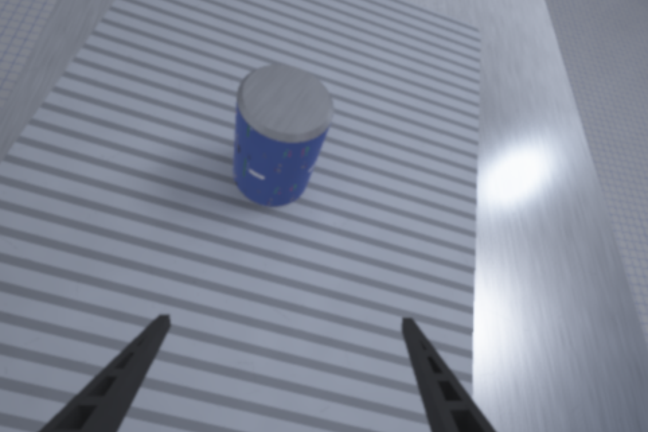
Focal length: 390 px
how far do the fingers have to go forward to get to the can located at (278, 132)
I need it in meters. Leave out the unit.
0.155

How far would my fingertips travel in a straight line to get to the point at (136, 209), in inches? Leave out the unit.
9.8

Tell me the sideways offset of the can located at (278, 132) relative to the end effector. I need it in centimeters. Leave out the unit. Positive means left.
1.5

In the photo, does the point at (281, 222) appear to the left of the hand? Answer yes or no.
yes

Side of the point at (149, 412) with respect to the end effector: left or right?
left

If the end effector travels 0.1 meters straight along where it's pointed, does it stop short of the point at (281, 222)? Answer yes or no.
yes

